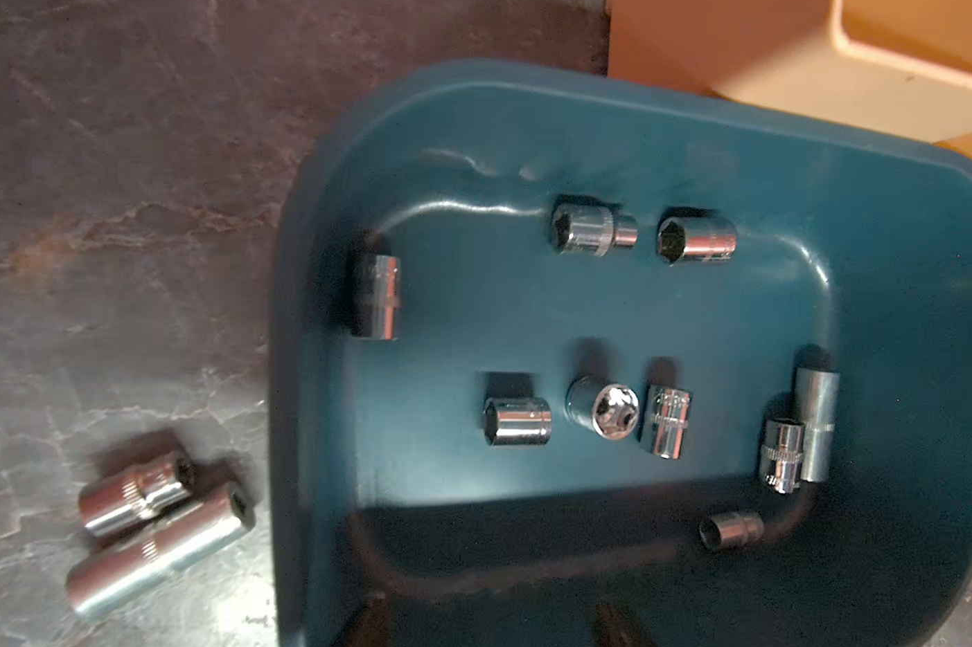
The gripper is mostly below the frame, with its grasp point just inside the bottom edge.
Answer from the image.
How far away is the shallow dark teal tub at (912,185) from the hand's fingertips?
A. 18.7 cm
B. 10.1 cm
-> A
